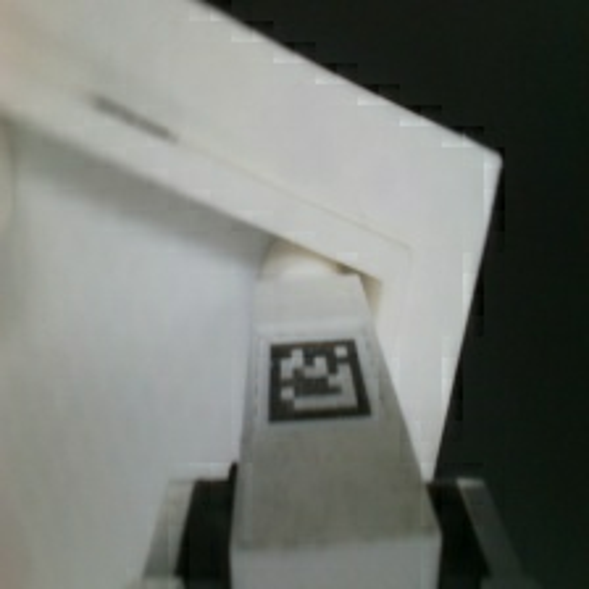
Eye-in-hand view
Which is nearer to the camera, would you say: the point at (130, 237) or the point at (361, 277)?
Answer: the point at (361, 277)
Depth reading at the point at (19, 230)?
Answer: about 6 inches
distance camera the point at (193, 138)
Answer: about 4 inches
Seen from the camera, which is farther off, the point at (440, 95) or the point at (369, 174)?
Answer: the point at (440, 95)
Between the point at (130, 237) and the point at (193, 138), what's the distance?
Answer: about 2 inches
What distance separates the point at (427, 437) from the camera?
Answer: about 5 inches
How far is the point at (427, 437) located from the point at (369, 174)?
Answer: about 2 inches
